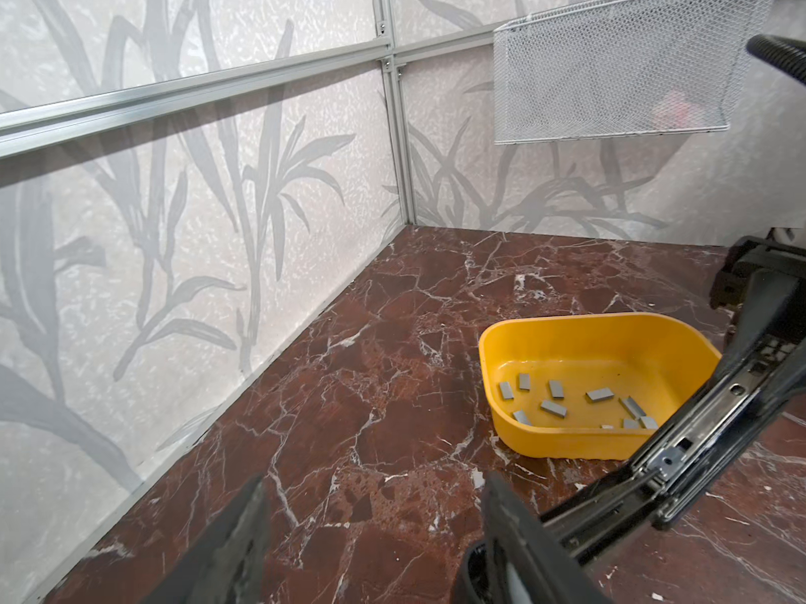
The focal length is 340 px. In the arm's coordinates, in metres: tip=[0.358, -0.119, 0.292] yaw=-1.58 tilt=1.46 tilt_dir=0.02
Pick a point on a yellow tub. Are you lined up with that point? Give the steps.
Yellow tub: pixel (573, 330)
Going straight down, the gripper lands: below the image
Error right in the image: about 0.221 m
Error up in the image: about 0.303 m
Image right, in the arm's axes = (cos(yaw), sin(yaw)) = (cos(-1.58), sin(-1.58)) = (-0.009, -1.000)
Image up, in the arm's axes = (-sin(yaw), cos(yaw)) = (1.000, -0.009)
Move = error right * image right + error up * image up = 0.221 * (-0.009, -1.000) + 0.303 * (1.000, -0.009) = (0.301, -0.224) m
New position = tip + move = (0.358, -0.119) + (0.301, -0.224) = (0.659, -0.343) m
Length of the move = sqrt(0.301^2 + (-0.224)^2) = 0.375 m
Lined up (within 0.02 m)? 0.375 >= 0.02, so no
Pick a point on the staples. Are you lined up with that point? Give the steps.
Staples: pixel (553, 408)
Going straight down, the gripper lands: below the image
Error right in the image: about 0.164 m
Error up in the image: about 0.226 m
Image right, in the arm's axes = (cos(yaw), sin(yaw)) = (cos(-1.58), sin(-1.58)) = (-0.009, -1.000)
Image up, in the arm's axes = (-sin(yaw), cos(yaw)) = (1.000, -0.009)
Move = error right * image right + error up * image up = 0.164 * (-0.009, -1.000) + 0.226 * (1.000, -0.009) = (0.225, -0.166) m
New position = tip + move = (0.358, -0.119) + (0.225, -0.166) = (0.583, -0.285) m
Length of the move = sqrt(0.225^2 + (-0.166)^2) = 0.280 m
Lined up (within 0.02 m)? 0.280 >= 0.02, so no
